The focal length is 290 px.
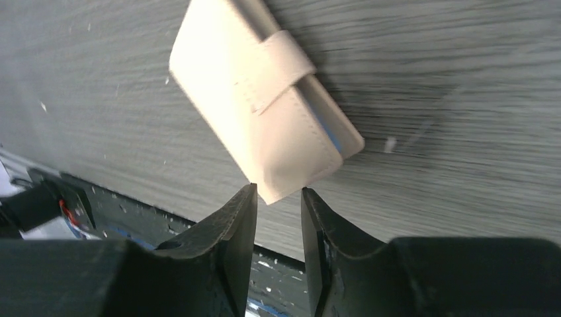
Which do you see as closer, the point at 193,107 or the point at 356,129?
the point at 356,129

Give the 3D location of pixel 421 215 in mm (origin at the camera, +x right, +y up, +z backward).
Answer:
(68, -27, -139)

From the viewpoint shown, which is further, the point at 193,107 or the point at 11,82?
the point at 11,82

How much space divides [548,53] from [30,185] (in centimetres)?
74.5

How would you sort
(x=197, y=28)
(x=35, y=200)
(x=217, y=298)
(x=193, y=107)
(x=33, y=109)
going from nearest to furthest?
(x=217, y=298) → (x=197, y=28) → (x=193, y=107) → (x=33, y=109) → (x=35, y=200)

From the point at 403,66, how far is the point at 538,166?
62mm

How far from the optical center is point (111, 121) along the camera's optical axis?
27.0 centimetres

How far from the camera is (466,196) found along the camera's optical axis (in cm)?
12.4

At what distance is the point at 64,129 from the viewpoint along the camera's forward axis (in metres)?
0.345

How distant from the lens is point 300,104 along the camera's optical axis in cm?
12.3

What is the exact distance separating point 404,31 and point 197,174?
0.578ft

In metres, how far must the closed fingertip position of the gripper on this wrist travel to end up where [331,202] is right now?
0.037

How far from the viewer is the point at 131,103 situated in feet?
0.778

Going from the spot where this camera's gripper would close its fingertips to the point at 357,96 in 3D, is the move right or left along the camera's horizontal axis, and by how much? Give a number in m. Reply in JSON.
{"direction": "right", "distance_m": 0.038}

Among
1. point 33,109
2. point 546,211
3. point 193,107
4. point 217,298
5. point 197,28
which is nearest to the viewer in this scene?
point 217,298

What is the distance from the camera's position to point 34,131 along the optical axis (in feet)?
1.352

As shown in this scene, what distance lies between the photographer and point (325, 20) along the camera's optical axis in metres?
0.125

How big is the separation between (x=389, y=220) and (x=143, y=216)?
0.275 meters

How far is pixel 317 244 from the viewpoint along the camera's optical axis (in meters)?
0.076

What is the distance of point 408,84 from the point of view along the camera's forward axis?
0.117m

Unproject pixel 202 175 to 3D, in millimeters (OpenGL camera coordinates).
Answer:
(-63, -12, -225)

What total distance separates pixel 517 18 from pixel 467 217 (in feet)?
0.264

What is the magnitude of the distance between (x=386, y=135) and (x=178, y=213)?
21.5cm

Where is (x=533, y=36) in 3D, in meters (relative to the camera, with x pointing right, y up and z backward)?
(0.081, 0.040, -0.092)

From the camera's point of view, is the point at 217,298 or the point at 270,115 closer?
the point at 217,298

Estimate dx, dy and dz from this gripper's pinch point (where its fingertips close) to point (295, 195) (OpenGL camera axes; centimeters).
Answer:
(1.1, -0.5, -3.0)

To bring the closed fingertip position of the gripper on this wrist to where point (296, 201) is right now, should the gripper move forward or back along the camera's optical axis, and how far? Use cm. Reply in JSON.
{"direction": "forward", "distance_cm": 3.2}
